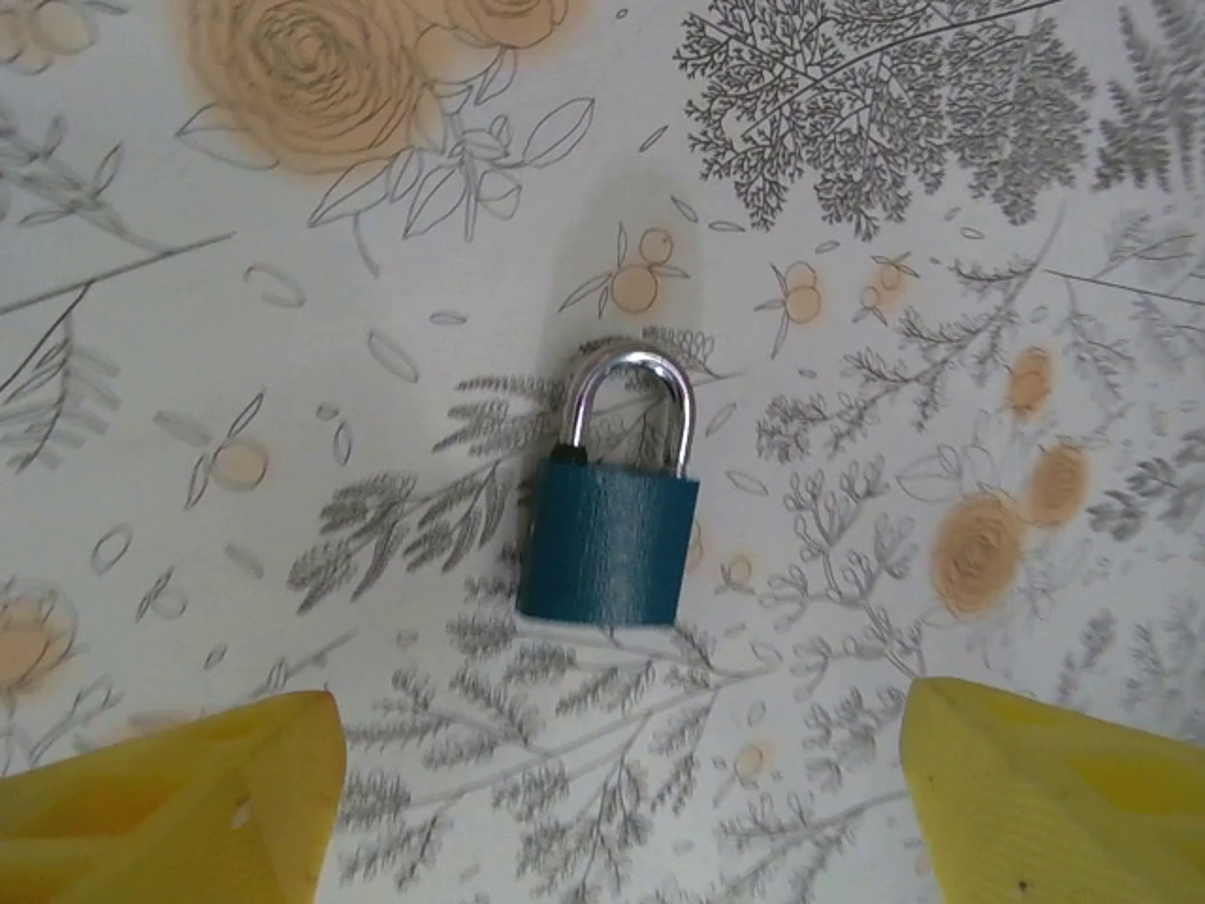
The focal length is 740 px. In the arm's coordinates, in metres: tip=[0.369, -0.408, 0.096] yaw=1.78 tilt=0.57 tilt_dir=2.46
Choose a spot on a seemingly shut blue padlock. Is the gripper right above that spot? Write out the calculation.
Seemingly shut blue padlock: at (607, 530)
Where the gripper would land: (469, 582)
Gap right in the picture ~ 0.026 m
Gap up in the picture ~ 0.012 m
Picture right, in the arm's axes = (cos(yaw), sin(yaw)) = (cos(1.78), sin(1.78)) = (-0.208, 0.978)
Picture up, in the arm's axes = (-sin(yaw), cos(yaw)) = (-0.978, -0.208)
Move = gap right * picture right + gap up * picture up = 0.026 * (-0.208, 0.978) + 0.012 * (-0.978, -0.208) = (-0.017, 0.023) m
Target = tip + move = (0.369, -0.408) + (-0.017, 0.023) = (0.352, -0.385) m
Length of the move = sqrt((-0.017)**2 + 0.023**2) = 0.029 m
Lined up (within 0.02 m)? 0.029 >= 0.02, so no
